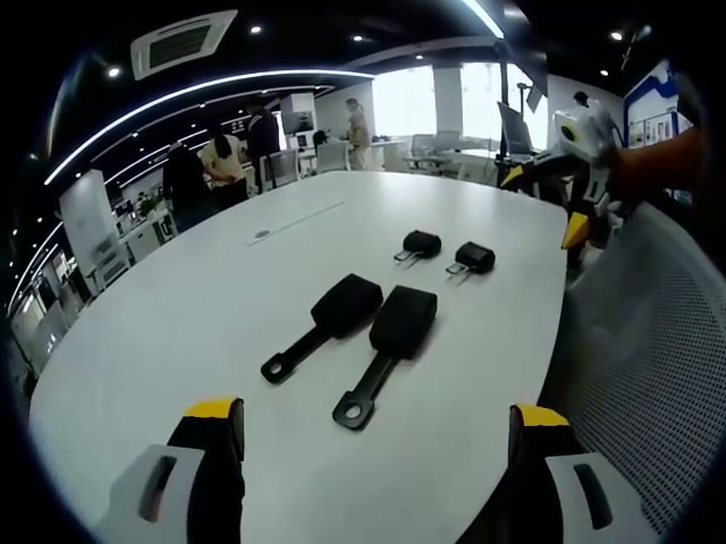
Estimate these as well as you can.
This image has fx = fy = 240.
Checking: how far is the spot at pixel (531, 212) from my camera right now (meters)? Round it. roughly 0.54 meters
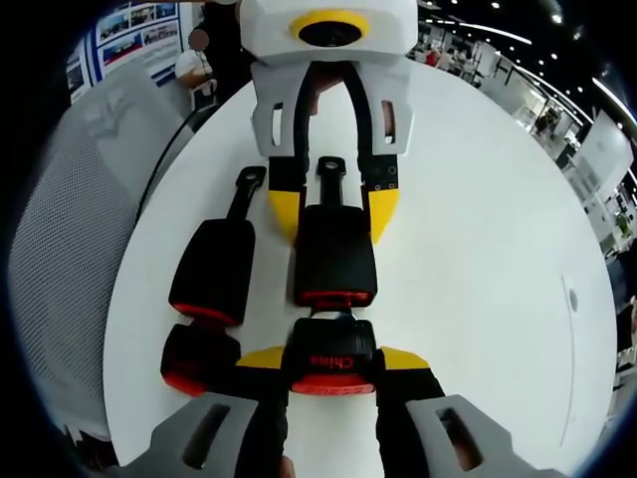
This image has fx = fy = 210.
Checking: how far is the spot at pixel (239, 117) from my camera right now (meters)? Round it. roughly 0.29 meters
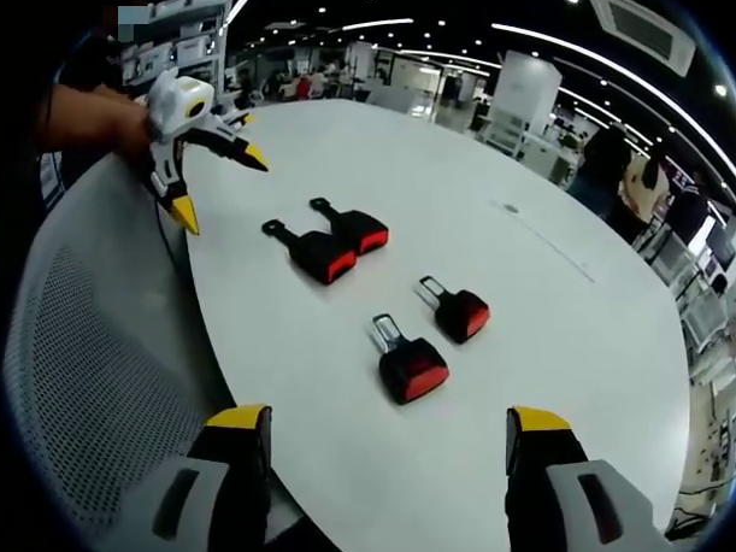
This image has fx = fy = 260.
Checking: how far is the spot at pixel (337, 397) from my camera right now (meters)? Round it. roughly 0.21 meters
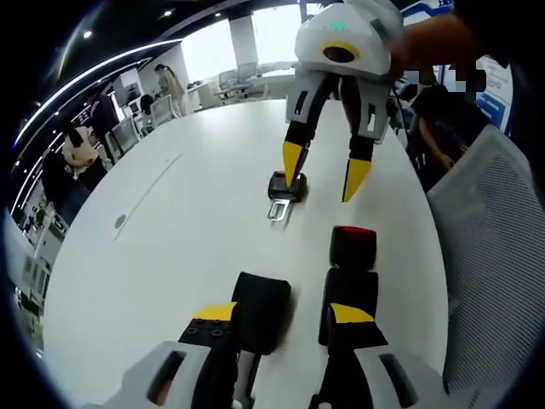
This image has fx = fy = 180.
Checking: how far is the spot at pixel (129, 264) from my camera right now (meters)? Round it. roughly 0.22 meters
